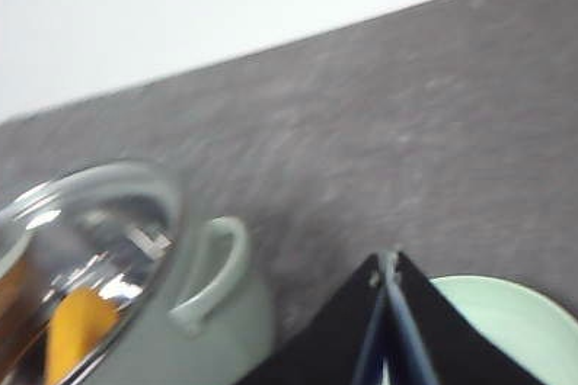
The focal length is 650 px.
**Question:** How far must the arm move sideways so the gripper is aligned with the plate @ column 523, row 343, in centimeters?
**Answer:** 8.2 centimeters to the right

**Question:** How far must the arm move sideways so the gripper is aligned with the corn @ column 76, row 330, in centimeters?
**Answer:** 20.8 centimeters to the left

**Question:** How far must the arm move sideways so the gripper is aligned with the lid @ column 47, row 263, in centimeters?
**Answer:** 25.0 centimeters to the left

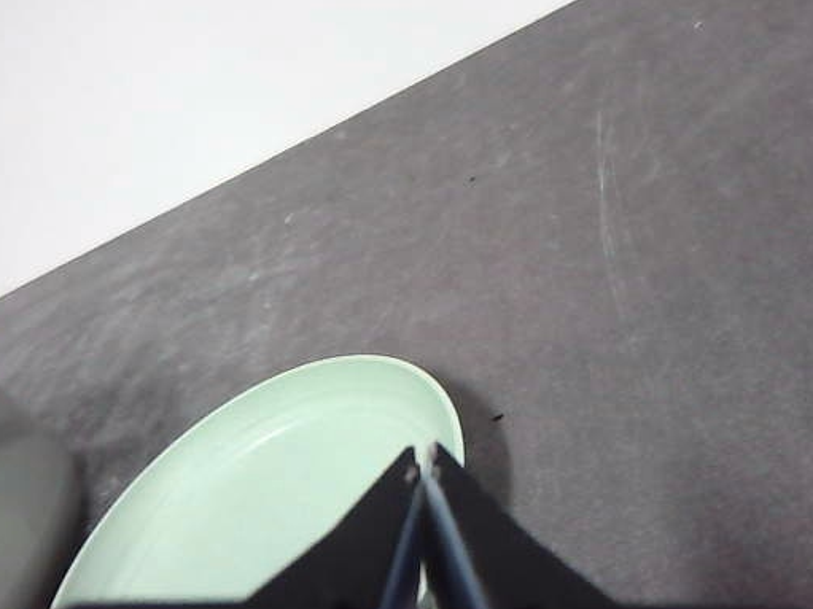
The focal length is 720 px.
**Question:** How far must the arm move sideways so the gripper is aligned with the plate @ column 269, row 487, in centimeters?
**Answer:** 7.4 centimeters to the left

